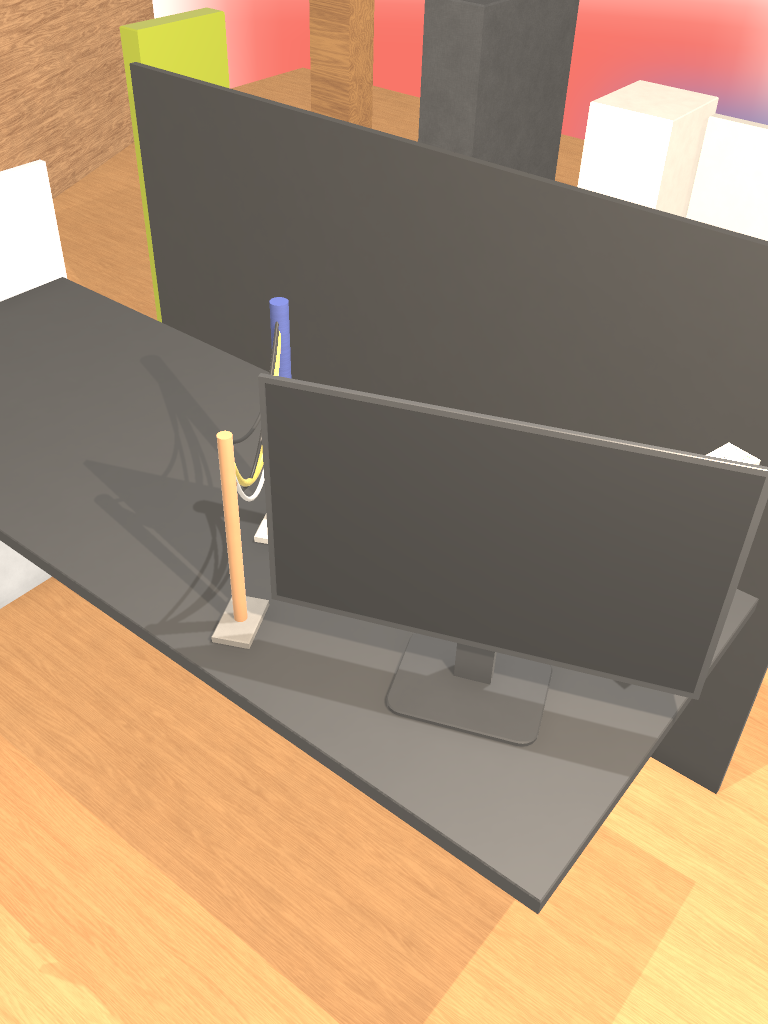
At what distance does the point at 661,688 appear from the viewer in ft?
4.347

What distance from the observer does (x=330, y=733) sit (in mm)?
1369

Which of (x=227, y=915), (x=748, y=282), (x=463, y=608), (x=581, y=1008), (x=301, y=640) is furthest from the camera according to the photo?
(x=227, y=915)

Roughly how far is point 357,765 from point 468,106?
5.651ft

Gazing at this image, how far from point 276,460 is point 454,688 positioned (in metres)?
0.429

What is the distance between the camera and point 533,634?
1334 millimetres

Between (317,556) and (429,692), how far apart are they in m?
0.259

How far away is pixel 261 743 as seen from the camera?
2.408 metres

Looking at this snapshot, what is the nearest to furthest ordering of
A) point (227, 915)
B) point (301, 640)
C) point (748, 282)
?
1. point (301, 640)
2. point (748, 282)
3. point (227, 915)

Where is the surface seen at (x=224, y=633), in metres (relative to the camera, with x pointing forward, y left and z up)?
(1.492, 0.242, -0.184)

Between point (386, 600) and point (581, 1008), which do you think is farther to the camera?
point (581, 1008)

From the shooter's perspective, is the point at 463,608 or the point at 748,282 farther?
the point at 748,282

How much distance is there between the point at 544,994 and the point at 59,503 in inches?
52.62

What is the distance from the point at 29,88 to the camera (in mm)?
4705

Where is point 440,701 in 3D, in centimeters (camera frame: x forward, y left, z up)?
(140.6, -8.1, -27.1)

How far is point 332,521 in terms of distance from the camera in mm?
1318

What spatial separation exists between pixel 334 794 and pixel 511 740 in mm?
1045

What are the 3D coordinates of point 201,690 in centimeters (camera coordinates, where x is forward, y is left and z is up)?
(253.4, 47.0, -46.0)

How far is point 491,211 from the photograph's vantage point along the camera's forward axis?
193.5cm

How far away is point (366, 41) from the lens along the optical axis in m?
2.753

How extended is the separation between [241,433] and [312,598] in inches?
24.20

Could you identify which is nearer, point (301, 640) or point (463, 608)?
point (463, 608)

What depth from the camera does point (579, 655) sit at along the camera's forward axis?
1332mm
